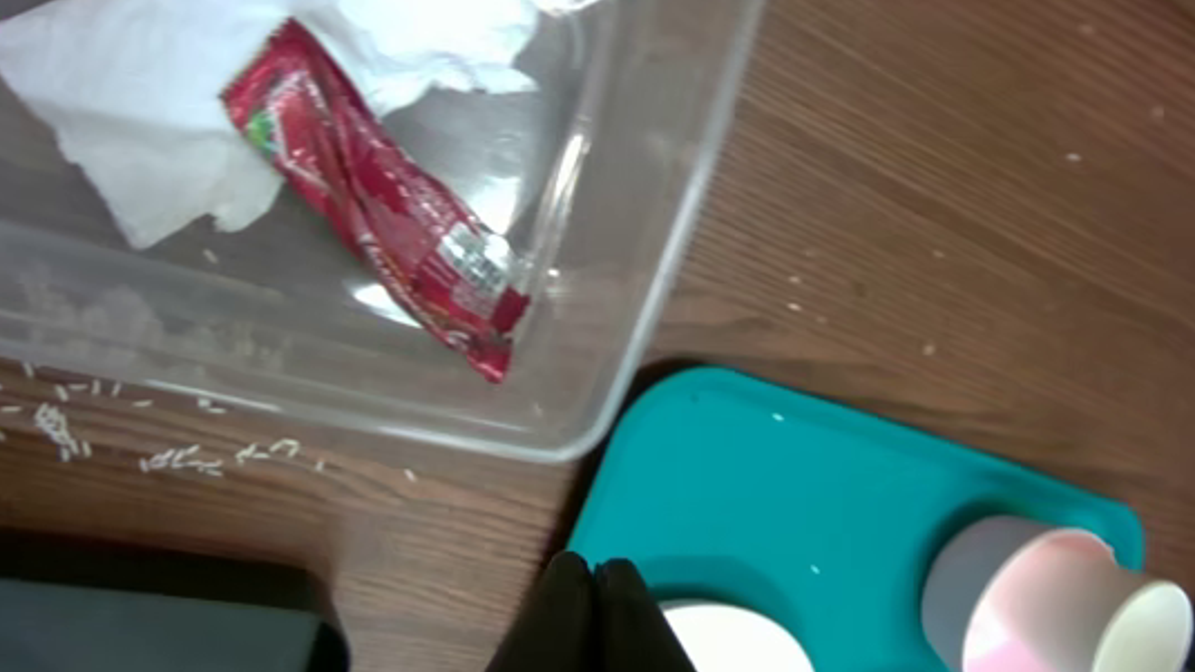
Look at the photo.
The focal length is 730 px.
Operator: Compared to the teal tray at (782, 505), does the red wrapper at (445, 264) lie to the left or the right in this wrist-camera image?
Robot: left
Operator: I'm curious, is the red wrapper at (445, 264) narrower than 2 in?
Robot: yes
Operator: The direction from the red wrapper at (445, 264) to the teal tray at (782, 505) in the image: down or up?
Robot: down
